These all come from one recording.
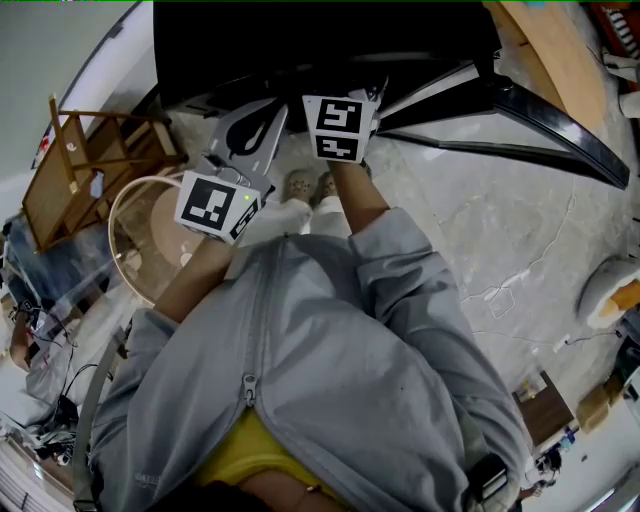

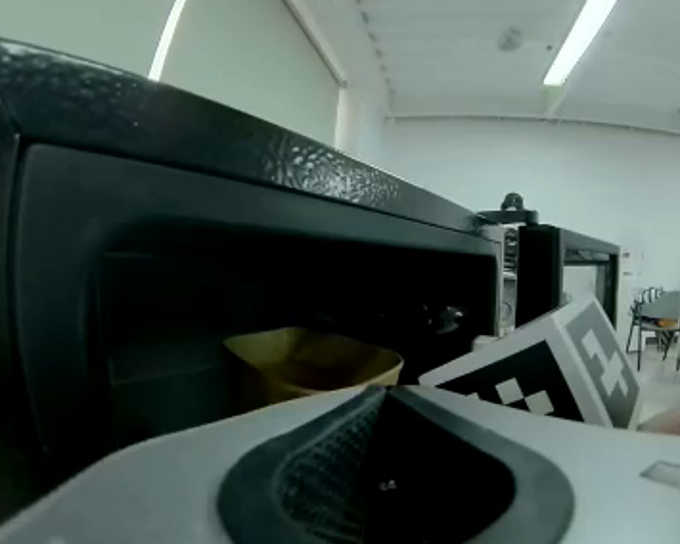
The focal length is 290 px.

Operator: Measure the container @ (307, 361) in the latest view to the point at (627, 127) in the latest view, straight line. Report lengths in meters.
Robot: The container @ (307, 361) in the latest view and the point at (627, 127) in the latest view are 4.64 m apart.
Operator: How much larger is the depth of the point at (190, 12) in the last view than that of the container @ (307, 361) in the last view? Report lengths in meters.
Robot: The difference in camera distance, the point at (190, 12) in the last view minus the container @ (307, 361) in the last view, is 0.54 m.
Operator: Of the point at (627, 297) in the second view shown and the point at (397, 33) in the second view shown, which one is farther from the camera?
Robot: Depth comparison of the point at (397, 33) in the second view shown and the point at (627, 297) in the second view shown: the farther is the point at (627, 297) in the second view shown.
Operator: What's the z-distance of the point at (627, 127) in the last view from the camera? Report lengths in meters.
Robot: Along the camera's viewing axis, the point at (627, 127) in the last view is 2.37 m out.
